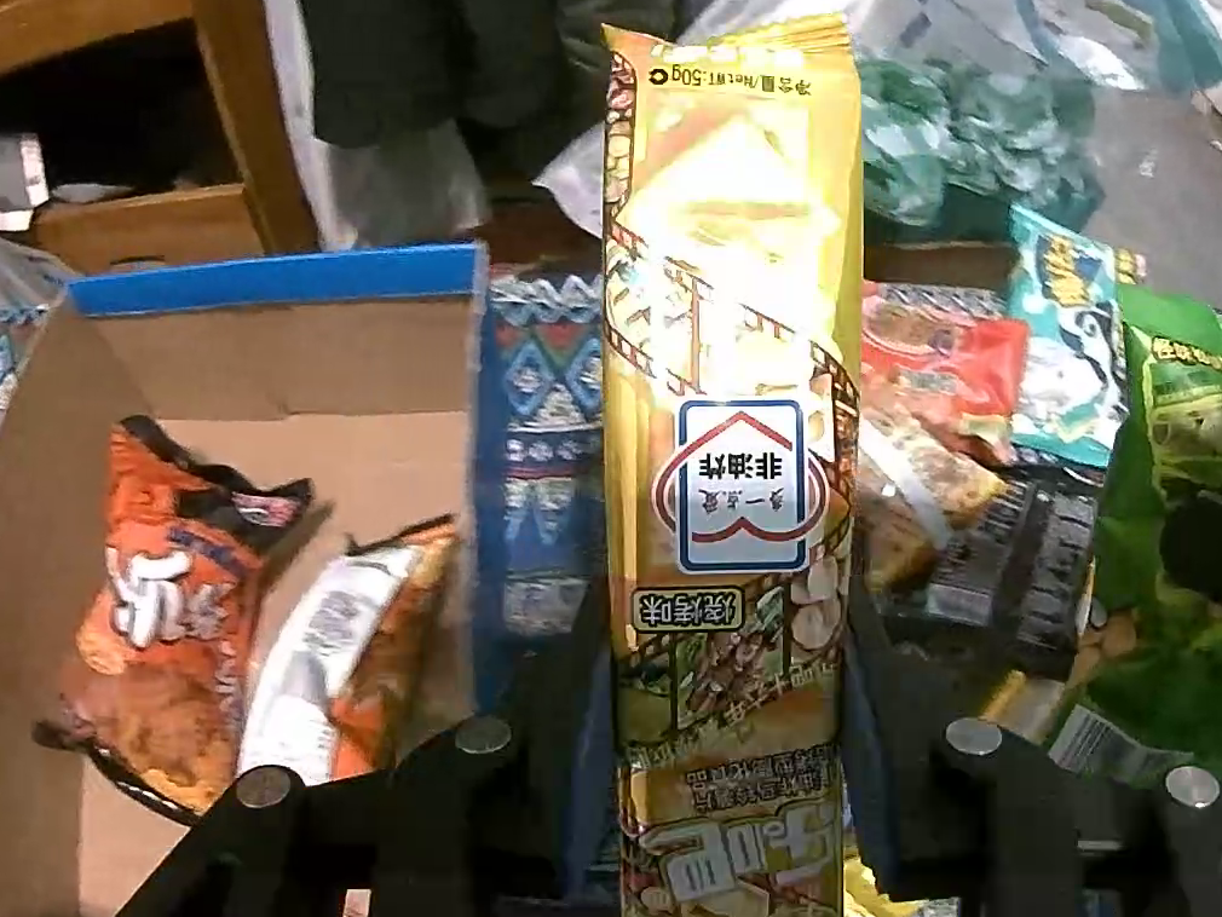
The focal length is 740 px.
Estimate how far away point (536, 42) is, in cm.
50.0
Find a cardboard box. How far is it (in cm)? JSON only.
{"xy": [243, 363], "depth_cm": 30.6}
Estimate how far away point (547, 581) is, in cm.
31.7
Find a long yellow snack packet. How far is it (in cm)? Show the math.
Location: (733, 363)
Endpoints: (607, 580), (847, 578)
Size in the image = sqrt((847 - 607)^2 + (580 - 578)^2) = 240 px
Physical size: about 3.3 cm
Distance from the camera = focal length * physical size / size in the image = 740 * 3.3 / 240 = 10.2 cm
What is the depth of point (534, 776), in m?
0.074
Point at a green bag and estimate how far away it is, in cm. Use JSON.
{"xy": [1211, 460], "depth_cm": 12.6}
